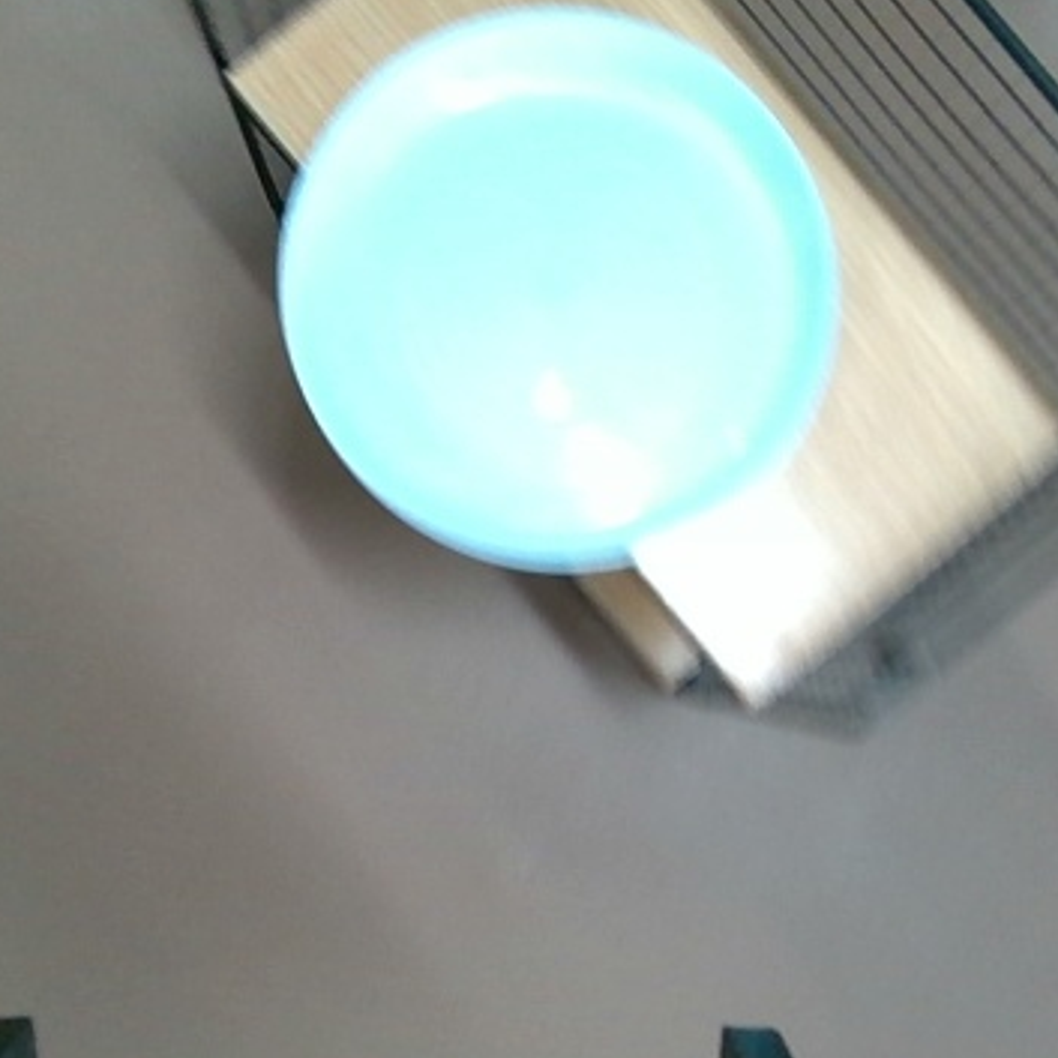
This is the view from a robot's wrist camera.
> For a two-finger grasp, how wide is the pale blue plate?
a) 40.6 centimeters
b) 27.2 centimeters
c) 18.2 centimeters
d) 12.2 centimeters
c
> Estimate depth: the light-wood board.
a) 84.5 centimeters
b) 41.2 centimeters
c) 20.1 centimeters
d) 173.4 centimeters
b
> The pale blue plate — depth?
a) 23.7 centimeters
b) 39.0 centimeters
b
